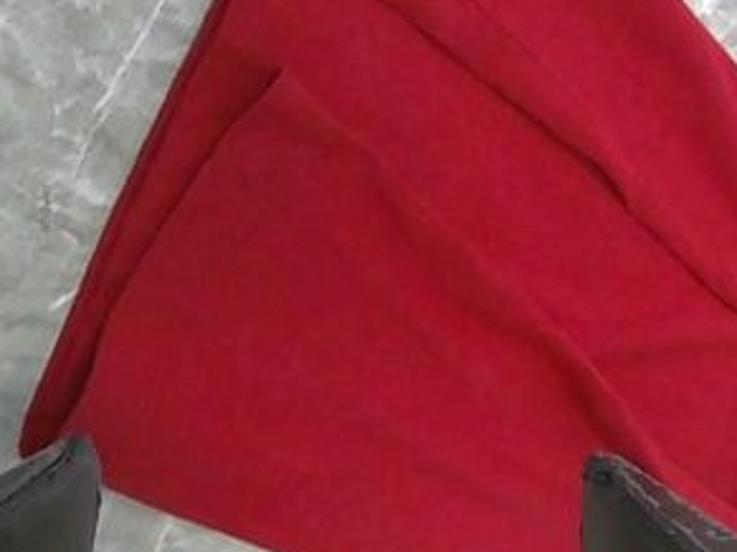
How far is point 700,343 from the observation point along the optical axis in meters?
0.45

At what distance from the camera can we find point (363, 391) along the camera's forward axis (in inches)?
13.87

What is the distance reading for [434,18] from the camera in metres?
0.35

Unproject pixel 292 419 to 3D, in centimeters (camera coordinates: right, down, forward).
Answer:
(-2.6, 4.9, 33.8)

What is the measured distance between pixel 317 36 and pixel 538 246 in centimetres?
12.4

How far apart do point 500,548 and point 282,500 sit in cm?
11.0

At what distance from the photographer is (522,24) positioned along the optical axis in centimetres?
37.2

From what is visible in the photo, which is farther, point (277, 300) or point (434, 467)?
point (434, 467)

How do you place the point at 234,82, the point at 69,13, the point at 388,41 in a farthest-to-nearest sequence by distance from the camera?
the point at 388,41 → the point at 234,82 → the point at 69,13

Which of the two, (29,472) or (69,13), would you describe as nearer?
(29,472)

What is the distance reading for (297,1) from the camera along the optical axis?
324 millimetres

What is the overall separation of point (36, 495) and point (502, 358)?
0.913 ft

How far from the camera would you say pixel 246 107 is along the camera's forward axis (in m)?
0.32

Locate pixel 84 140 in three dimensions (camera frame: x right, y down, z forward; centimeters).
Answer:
(-8.3, -3.9, 29.4)

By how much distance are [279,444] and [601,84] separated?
0.624 feet

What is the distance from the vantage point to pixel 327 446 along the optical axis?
0.35 meters

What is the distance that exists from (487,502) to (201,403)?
13.6 cm

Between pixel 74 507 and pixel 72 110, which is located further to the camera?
pixel 72 110

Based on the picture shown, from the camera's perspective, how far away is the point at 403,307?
35.7 centimetres

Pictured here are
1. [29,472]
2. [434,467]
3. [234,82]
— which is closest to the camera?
[29,472]

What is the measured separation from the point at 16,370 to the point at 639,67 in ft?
0.88

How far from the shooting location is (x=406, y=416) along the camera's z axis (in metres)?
0.36

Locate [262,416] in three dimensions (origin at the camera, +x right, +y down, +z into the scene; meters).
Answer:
(-0.036, 0.047, 0.331)
